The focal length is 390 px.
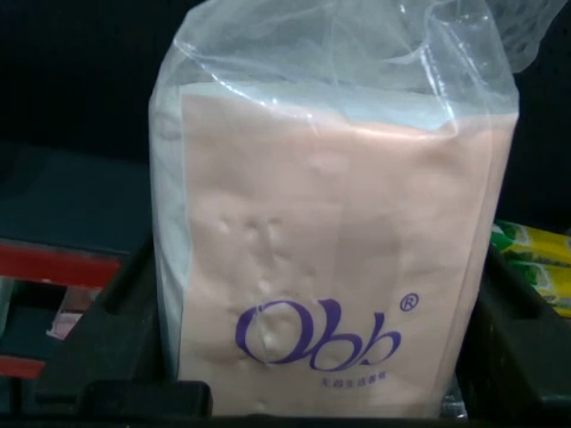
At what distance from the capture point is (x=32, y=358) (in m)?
0.702

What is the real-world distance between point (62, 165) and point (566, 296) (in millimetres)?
575

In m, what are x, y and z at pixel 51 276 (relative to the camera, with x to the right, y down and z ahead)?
(-0.242, 0.065, 0.398)

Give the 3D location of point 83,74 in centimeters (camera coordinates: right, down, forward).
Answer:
(-22.9, -15.9, 43.8)

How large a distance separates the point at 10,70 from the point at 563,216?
0.703 meters

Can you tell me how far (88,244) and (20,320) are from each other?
48.1 centimetres

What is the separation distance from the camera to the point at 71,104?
1.477ft

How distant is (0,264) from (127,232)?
130 millimetres

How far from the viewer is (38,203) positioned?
1.385 feet

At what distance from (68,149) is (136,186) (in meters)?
0.104

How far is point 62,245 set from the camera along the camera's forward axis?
395 millimetres

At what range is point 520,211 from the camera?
527mm

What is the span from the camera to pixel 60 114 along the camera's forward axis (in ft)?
1.497

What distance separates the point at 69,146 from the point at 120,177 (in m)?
0.080

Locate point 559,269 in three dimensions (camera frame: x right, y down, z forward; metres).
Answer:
(0.290, 0.059, 0.425)

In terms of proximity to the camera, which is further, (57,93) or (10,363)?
(10,363)

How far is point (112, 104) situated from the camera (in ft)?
1.484

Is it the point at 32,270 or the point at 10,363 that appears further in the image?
the point at 10,363

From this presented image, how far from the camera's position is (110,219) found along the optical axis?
424mm

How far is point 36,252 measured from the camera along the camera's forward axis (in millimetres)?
390
